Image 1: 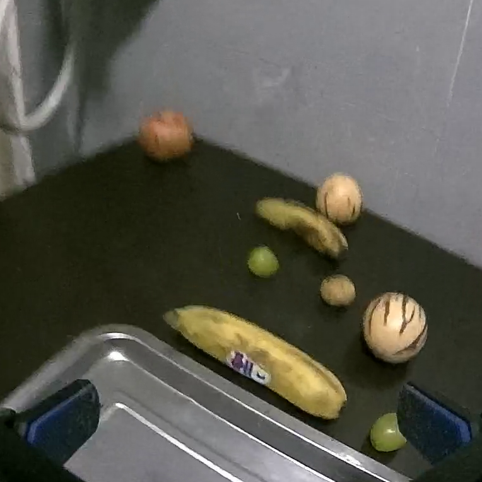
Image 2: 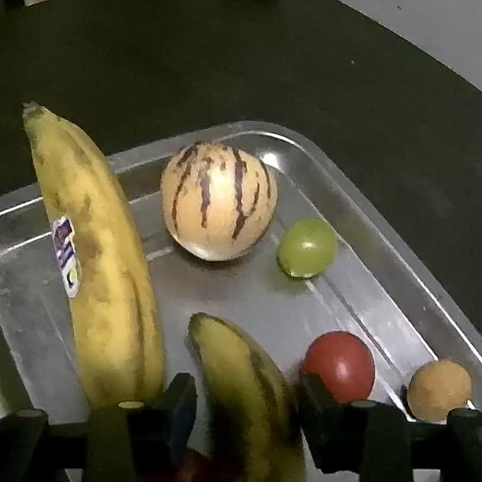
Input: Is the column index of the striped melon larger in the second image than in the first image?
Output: No.
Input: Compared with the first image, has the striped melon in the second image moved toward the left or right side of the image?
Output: Left.
